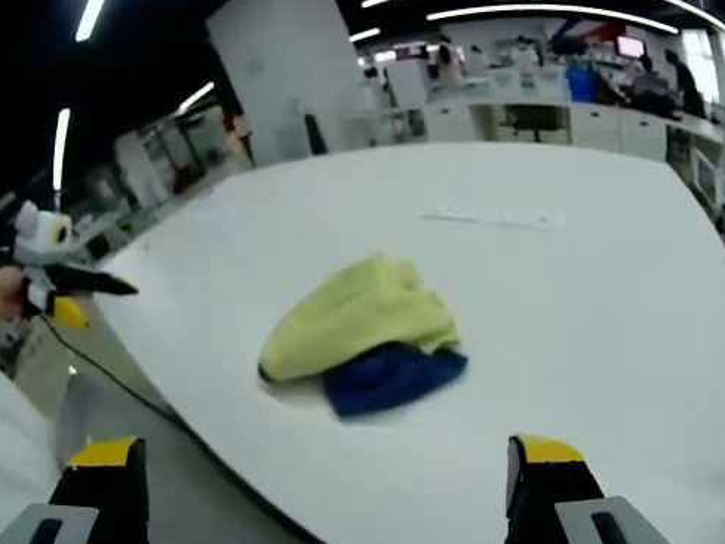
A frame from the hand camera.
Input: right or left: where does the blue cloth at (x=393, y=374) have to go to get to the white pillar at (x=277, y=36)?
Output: Left.
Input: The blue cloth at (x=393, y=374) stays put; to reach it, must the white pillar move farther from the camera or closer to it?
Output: Closer.
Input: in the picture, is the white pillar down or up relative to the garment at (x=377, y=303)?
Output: Up.
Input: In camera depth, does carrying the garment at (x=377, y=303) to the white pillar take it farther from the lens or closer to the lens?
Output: Farther.
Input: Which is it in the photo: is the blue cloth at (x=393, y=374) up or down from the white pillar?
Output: Down.
